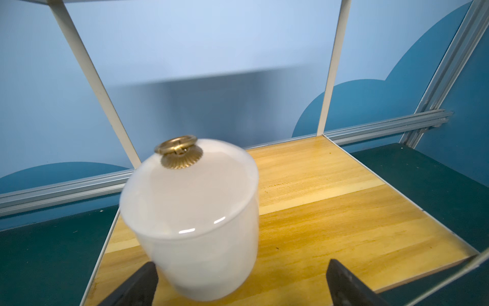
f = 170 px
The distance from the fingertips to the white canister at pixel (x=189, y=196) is 1.9 inches.
